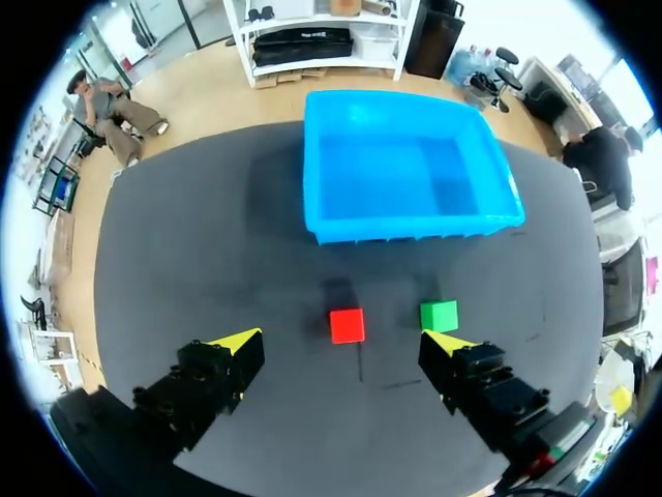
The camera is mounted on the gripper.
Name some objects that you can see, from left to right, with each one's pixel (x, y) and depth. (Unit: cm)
1. red cube: [347, 326], 18.6 cm
2. blue plastic bin: [379, 165], 25.0 cm
3. green cube: [438, 317], 19.0 cm

